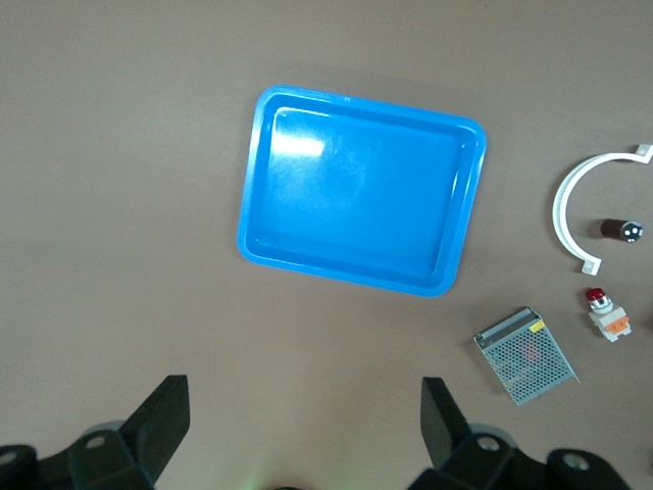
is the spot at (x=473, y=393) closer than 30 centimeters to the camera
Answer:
no
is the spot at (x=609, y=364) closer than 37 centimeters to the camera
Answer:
no
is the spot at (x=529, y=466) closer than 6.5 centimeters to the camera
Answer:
no
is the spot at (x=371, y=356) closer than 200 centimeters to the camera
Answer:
yes
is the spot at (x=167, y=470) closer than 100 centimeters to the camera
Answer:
yes
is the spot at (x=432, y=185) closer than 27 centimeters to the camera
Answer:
no
